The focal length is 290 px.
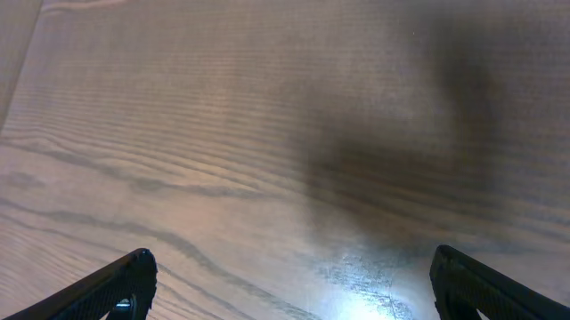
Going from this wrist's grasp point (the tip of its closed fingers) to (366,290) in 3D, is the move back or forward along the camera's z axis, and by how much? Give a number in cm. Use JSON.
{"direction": "forward", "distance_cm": 7.7}

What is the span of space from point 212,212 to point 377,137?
136 mm

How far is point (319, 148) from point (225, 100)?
0.095 metres

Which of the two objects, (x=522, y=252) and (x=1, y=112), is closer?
(x=522, y=252)

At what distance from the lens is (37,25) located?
412 millimetres

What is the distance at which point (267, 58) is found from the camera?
0.234m

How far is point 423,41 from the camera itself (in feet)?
0.610

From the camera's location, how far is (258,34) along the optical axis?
9.56 inches

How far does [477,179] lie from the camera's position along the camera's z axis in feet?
0.525

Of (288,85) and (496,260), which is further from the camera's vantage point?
(288,85)

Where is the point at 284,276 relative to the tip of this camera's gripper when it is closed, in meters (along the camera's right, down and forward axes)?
(0.000, 0.044, 0.100)

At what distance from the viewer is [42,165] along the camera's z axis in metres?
0.340

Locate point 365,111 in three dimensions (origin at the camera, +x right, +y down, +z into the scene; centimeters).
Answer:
(5.3, -3.3, 19.3)

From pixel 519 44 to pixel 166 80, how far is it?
276mm

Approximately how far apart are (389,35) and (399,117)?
60 mm

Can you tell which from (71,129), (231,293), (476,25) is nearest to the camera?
(476,25)

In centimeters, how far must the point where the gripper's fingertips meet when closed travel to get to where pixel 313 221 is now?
10.0

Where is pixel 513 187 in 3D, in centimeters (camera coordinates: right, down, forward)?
(12.1, 1.4, 15.2)

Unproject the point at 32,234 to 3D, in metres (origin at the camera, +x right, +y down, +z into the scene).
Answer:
(-0.286, 0.083, 0.322)

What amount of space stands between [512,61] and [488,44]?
1.7 centimetres

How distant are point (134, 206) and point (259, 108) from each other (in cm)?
14.9

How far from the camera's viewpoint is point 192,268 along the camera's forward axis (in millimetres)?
226

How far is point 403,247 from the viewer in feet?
0.553

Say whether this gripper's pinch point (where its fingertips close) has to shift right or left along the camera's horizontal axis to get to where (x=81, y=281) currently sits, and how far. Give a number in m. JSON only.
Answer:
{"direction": "left", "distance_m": 0.051}

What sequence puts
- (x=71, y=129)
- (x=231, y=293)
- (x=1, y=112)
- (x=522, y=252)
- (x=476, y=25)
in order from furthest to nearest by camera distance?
(x=1, y=112) > (x=71, y=129) > (x=231, y=293) > (x=476, y=25) > (x=522, y=252)

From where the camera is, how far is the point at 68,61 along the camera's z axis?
0.360m

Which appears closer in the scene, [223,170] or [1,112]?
[223,170]
